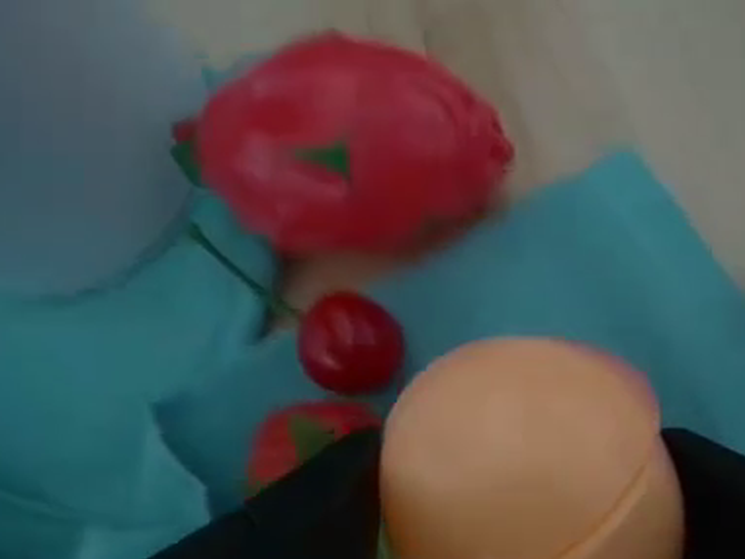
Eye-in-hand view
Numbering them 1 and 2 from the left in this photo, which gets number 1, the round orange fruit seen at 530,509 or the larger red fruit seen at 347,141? The larger red fruit
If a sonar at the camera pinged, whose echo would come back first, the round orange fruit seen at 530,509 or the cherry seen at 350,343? The round orange fruit
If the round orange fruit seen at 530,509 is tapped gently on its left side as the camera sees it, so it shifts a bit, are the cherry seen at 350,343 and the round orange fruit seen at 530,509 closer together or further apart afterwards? Further apart
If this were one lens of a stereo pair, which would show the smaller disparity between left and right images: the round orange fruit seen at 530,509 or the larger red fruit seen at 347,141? The larger red fruit
